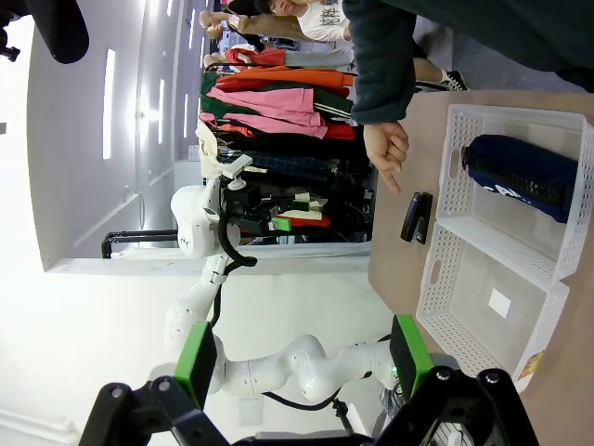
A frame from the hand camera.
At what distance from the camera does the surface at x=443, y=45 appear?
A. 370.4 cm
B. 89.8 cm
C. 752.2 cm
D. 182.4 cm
D
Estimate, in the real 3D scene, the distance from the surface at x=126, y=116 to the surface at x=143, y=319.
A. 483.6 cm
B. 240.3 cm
B
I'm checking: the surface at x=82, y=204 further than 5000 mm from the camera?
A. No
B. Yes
A
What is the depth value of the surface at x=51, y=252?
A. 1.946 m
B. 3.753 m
A
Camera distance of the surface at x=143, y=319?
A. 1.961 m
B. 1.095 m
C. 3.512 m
A
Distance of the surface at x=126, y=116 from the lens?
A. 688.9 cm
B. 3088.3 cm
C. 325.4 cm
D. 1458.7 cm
C
